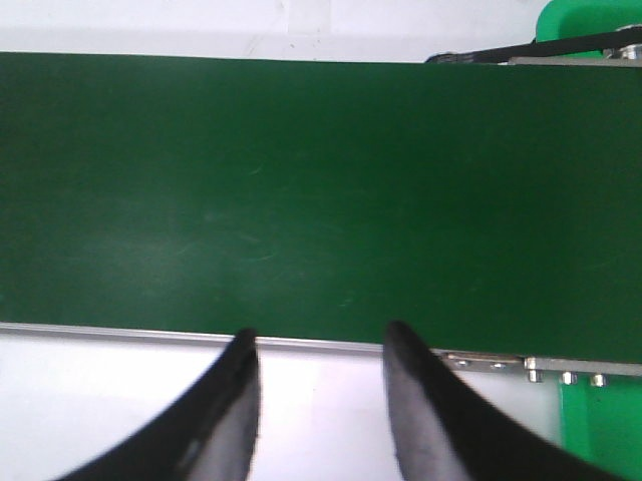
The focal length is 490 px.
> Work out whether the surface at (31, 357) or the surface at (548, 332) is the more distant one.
The surface at (31, 357)
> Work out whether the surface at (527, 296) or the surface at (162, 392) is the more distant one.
The surface at (162, 392)
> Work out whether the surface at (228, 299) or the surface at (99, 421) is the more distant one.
The surface at (99, 421)
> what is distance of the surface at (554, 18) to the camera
Roughly 12.4 in
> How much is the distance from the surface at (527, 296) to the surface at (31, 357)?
Roughly 11.0 in
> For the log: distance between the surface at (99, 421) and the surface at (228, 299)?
Roughly 4.9 in
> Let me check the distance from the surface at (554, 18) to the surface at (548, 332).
Roughly 8.2 in
